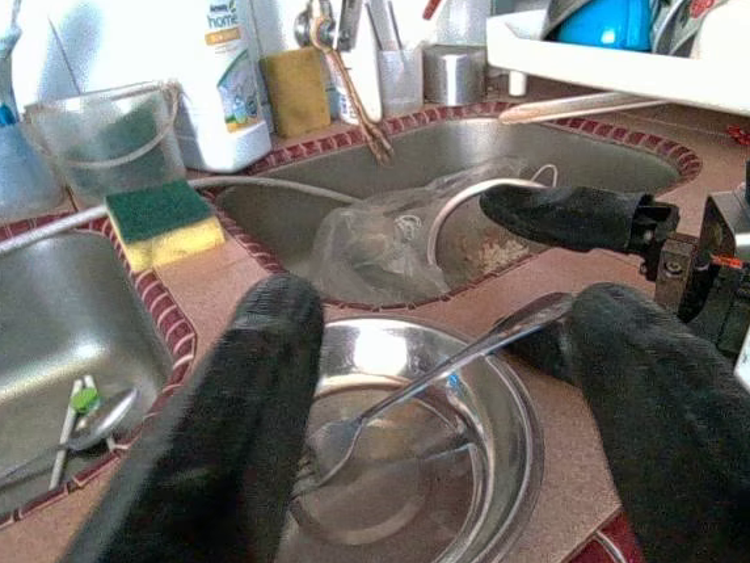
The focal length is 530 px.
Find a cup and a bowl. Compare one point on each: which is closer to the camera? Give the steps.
Cup: at (399, 66), depth: about 63.3 cm
Bowl: at (434, 496), depth: about 20.4 cm
Comparison: 20.4 < 63.3
Closer to the camera: bowl
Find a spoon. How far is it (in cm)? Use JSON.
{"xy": [113, 408], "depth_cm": 45.3}
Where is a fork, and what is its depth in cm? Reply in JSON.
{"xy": [329, 448], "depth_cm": 22.1}
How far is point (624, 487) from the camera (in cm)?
8.0
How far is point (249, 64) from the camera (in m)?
0.51
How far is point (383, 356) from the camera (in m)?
0.25
